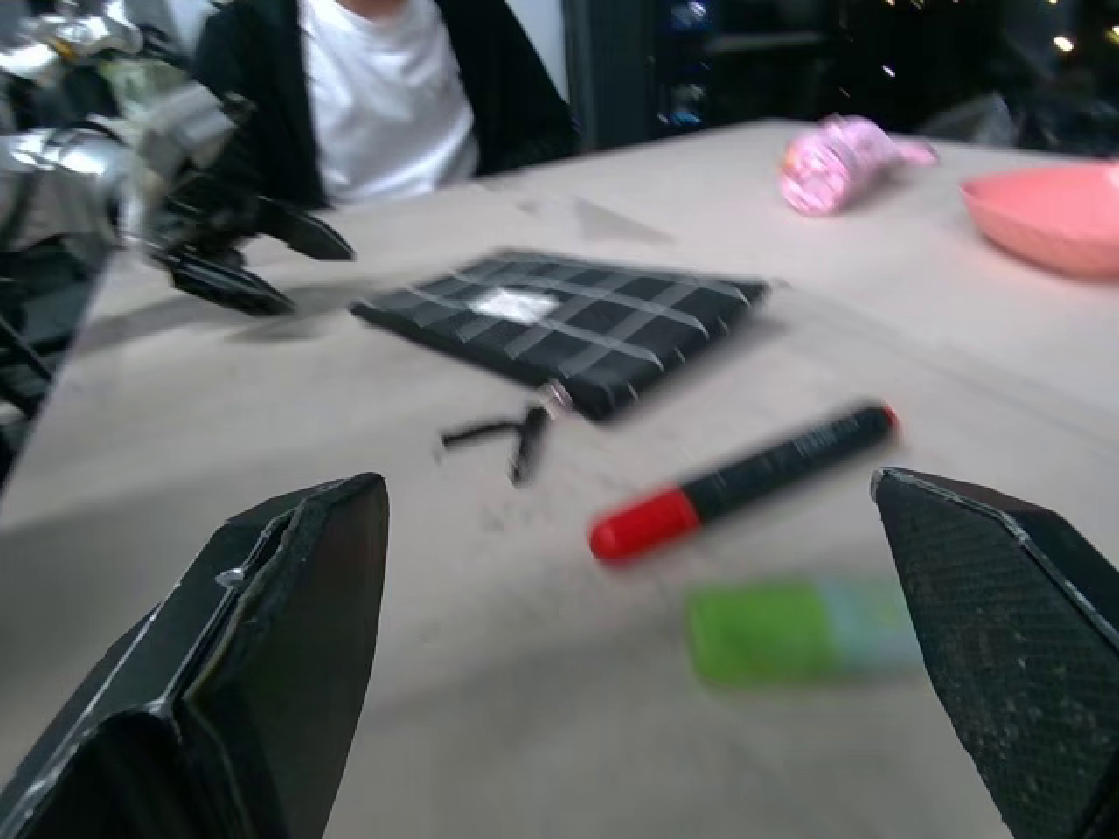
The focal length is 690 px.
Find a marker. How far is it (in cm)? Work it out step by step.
Pixel: (743, 479)
Opposite edges: (733, 460), (752, 503)
Span in pixels = √((752 − 733)² + (503 − 460)²) = 47 px
Real span ≈ 1.5 cm
Depth = focal length × real span ÷ span in pixels = 690 × 1.5 ÷ 47 = 22.0 cm
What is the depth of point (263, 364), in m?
0.397
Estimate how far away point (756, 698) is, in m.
0.168
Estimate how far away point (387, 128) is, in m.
0.870
